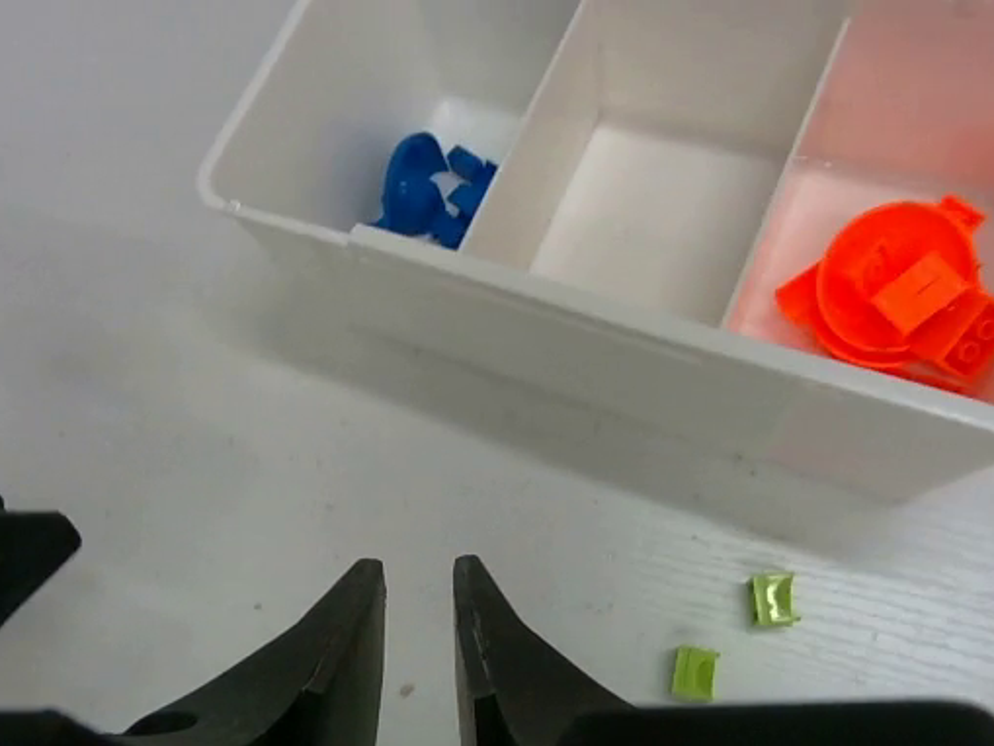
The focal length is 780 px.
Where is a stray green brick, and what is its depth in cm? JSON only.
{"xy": [768, 586], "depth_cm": 24.9}
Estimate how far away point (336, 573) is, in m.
0.304
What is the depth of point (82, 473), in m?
0.350
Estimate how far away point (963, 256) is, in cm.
23.8
